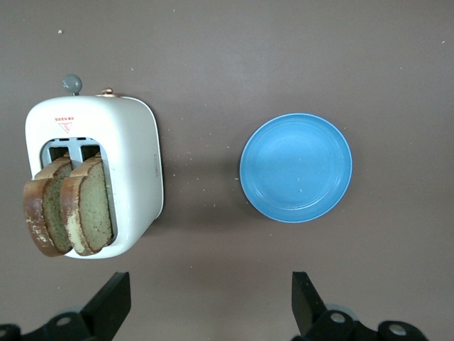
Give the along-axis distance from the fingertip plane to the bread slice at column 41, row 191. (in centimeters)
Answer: 13.1 cm more.
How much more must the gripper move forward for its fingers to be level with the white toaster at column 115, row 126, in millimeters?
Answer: About 186 mm, forward only.
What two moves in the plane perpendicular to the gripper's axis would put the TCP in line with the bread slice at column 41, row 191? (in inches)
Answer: To line the gripper up with the bread slice at column 41, row 191 in its own frame, it should move 7.5 in to the left and 1.2 in up.
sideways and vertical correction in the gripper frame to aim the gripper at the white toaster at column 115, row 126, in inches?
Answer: It's 5.2 in to the left and 4.1 in up in the gripper's frame.
